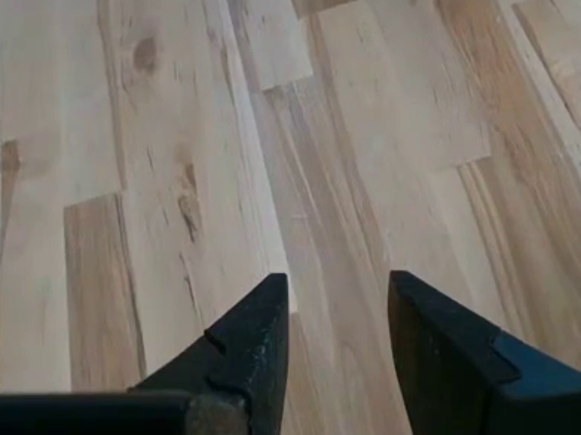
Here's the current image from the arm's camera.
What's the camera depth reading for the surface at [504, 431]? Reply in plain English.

About 5.8 centimetres from the camera.

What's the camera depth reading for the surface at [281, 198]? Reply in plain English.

About 28.3 centimetres from the camera.

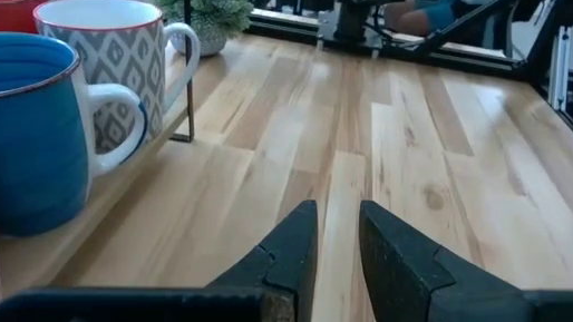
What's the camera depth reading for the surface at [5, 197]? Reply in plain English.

About 20.4 centimetres from the camera.

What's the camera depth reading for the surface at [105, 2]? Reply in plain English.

About 28.4 centimetres from the camera.

